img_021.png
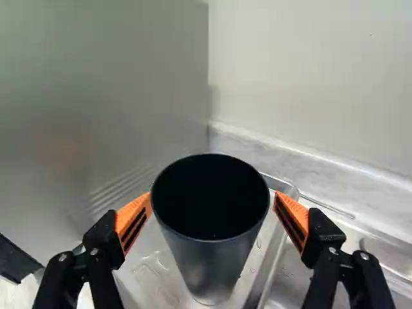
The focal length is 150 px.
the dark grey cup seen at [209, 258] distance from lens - 98 mm
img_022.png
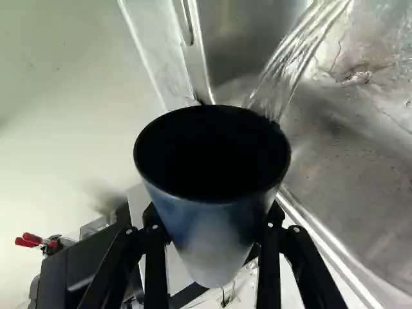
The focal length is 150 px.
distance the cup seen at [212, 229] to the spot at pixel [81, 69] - 451 mm
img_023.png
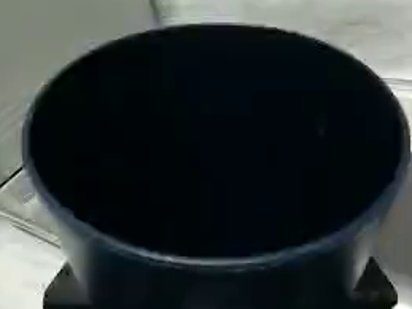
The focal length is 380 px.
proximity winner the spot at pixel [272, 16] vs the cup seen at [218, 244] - The cup seen at [218, 244]
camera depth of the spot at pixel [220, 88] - 128 mm
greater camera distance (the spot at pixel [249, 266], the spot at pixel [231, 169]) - The spot at pixel [231, 169]
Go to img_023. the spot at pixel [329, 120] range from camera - 113 mm
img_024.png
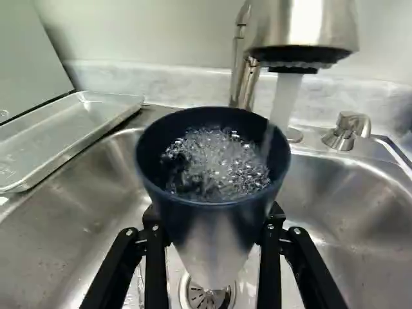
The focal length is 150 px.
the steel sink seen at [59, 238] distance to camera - 259 mm
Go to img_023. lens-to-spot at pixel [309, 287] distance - 69 mm
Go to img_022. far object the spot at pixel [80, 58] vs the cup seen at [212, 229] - The spot at pixel [80, 58]
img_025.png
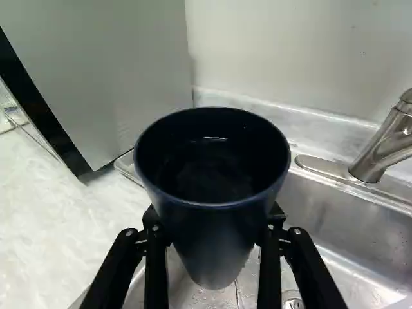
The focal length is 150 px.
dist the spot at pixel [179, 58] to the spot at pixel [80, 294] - 492 mm
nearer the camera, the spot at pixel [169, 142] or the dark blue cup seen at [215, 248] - The dark blue cup seen at [215, 248]
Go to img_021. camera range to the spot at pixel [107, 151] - 199 mm
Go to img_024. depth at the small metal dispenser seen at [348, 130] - 263 mm
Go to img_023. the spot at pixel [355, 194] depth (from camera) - 108 mm
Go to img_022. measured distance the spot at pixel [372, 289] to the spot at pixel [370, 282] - 10 mm
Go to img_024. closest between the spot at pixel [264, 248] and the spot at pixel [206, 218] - The spot at pixel [206, 218]
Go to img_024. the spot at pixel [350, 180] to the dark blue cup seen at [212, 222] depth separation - 202 mm
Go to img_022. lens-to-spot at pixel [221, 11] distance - 244 mm
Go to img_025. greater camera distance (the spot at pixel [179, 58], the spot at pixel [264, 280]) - The spot at pixel [179, 58]
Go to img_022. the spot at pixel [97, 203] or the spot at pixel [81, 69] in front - The spot at pixel [81, 69]
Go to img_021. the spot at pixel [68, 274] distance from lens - 97 mm
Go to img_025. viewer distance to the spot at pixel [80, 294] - 192 mm
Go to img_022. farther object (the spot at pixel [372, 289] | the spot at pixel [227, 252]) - The spot at pixel [372, 289]
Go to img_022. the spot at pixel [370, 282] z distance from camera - 157 mm
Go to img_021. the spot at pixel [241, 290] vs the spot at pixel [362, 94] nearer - The spot at pixel [241, 290]
